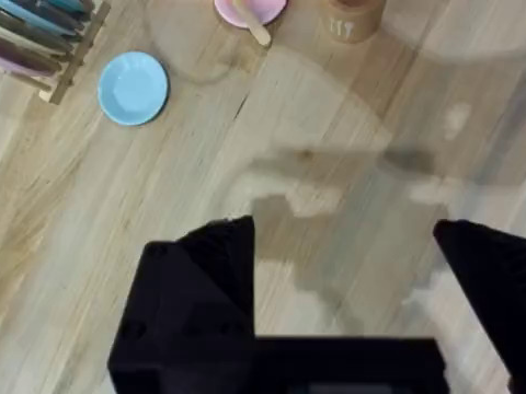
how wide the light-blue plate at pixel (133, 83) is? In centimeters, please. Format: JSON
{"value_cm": 7.9}

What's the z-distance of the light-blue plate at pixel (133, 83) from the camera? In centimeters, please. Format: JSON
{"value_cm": 43.1}

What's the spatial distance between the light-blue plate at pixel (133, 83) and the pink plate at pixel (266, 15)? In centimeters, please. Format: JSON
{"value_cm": 15.8}

